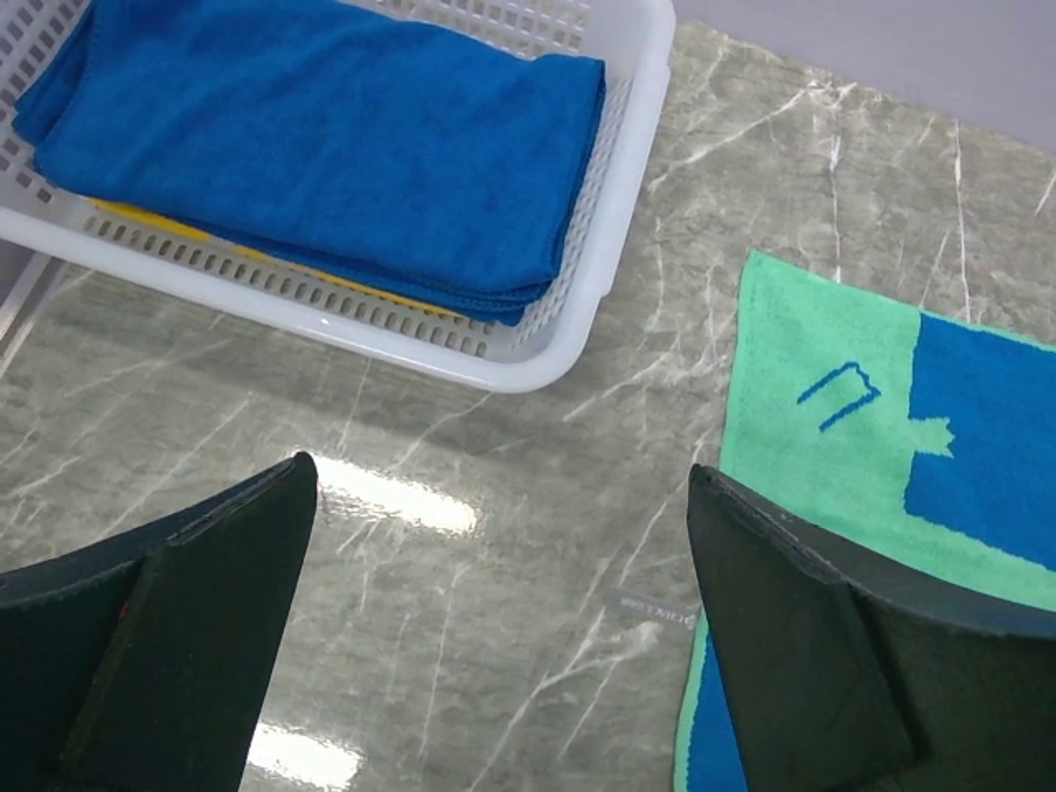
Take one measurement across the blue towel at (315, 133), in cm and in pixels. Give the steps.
Actual size ~ 29.5 cm
Edge pixels: (50, 67), (574, 198)
Size in the image = sqrt((574 - 50)**2 + (198 - 67)**2) = 540 px
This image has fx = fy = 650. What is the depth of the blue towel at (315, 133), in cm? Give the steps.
Depth = focal length * actual size / size in the image = 650 * 29.5 / 540 = 35.5 cm
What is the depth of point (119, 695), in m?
0.079
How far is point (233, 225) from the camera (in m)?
0.337
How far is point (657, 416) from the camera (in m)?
0.401
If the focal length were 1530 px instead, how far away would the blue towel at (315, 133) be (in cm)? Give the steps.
Depth = focal length * actual size / size in the image = 1530 * 29.5 / 540 = 83.6 cm
